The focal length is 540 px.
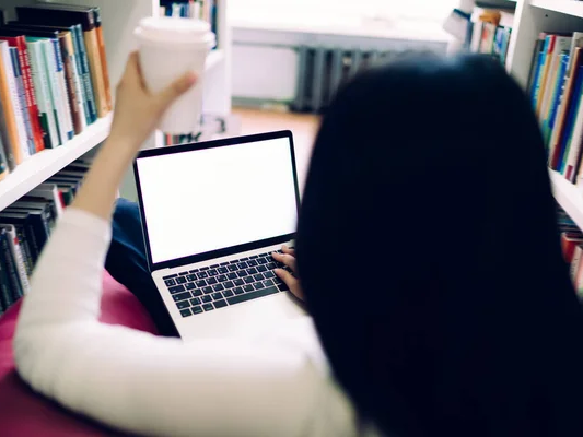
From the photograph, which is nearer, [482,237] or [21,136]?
[482,237]

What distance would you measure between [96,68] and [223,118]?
1026mm

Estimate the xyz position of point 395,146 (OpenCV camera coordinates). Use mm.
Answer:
(91, -63, 479)

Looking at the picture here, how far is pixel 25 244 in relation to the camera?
108cm

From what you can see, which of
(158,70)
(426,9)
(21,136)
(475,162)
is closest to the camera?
(475,162)

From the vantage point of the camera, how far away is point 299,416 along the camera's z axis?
556mm

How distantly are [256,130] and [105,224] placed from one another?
3.54 meters

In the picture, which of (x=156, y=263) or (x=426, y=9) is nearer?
(x=156, y=263)

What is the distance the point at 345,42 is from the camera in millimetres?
4631

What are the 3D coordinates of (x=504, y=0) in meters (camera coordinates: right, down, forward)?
(0.80, -0.82, 2.04)

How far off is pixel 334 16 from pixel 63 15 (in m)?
3.78

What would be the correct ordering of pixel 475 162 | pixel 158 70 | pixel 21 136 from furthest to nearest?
pixel 21 136
pixel 158 70
pixel 475 162

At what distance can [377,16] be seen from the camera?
449cm

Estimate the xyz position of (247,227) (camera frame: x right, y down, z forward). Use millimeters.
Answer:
(-93, 20, 1152)

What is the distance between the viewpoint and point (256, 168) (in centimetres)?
116

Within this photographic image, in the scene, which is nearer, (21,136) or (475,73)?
(475,73)

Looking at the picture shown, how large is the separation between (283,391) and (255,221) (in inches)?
25.0

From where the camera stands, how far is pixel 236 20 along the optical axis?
4453 mm

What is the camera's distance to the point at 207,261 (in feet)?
3.57

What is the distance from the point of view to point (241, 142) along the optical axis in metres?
1.13

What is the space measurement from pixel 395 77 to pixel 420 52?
63 mm

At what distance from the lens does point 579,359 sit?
1.88 feet

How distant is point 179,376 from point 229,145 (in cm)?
64
